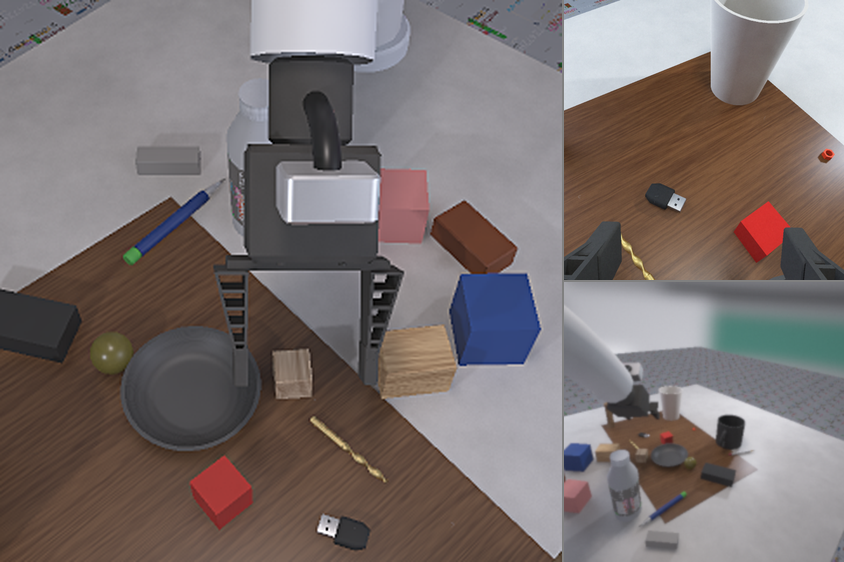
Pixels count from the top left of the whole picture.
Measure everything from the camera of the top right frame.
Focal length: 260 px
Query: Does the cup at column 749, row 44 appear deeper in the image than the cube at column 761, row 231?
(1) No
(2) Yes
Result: 2
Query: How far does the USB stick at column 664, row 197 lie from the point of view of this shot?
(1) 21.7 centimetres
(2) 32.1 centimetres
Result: 1
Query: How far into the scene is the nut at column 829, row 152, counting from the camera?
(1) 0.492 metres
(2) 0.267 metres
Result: 2
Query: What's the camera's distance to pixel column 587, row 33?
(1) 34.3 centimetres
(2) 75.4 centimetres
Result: 1
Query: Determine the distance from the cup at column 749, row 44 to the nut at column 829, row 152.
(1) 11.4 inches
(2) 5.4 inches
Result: 2
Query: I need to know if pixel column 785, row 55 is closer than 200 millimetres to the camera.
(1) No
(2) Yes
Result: 1
